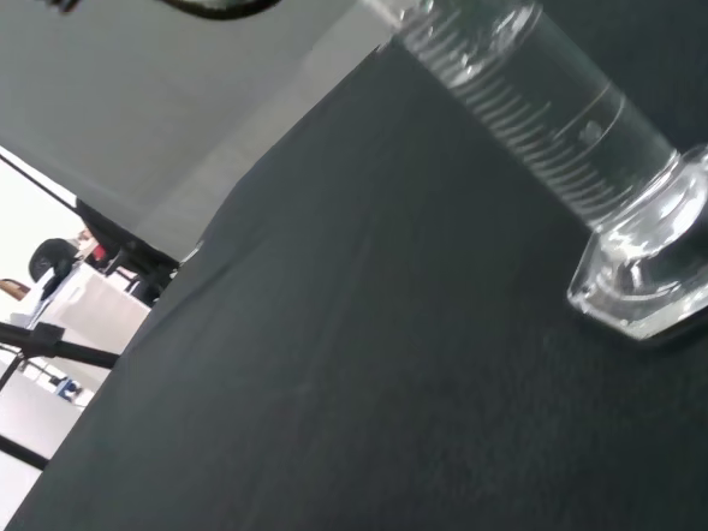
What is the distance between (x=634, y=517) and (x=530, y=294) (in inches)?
3.78

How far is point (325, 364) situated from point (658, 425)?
0.19 m

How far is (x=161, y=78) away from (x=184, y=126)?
14.9 centimetres

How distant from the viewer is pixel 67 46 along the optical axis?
73.16 inches

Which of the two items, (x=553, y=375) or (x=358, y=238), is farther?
(x=358, y=238)

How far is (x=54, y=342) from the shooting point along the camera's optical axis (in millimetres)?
826

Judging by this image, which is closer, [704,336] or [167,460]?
[704,336]

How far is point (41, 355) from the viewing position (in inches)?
32.40

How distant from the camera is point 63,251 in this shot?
3.87 m

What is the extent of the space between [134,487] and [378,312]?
214 mm

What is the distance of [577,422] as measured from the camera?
0.18 meters

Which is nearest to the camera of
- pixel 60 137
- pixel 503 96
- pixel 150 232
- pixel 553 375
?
pixel 503 96

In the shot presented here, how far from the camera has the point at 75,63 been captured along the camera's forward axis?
1891 mm

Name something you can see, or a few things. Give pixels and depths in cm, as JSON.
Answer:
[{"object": "cylinder", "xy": [542, 131], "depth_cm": 17.1}, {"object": "finely woven black cloth", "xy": [328, 429], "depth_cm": 28.6}]

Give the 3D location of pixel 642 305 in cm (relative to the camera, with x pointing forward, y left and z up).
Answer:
(18.5, -7.2, -1.0)

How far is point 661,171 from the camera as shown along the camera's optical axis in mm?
179

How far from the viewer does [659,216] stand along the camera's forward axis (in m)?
0.18

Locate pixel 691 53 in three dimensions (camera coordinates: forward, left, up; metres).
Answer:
(0.264, -0.120, 0.076)
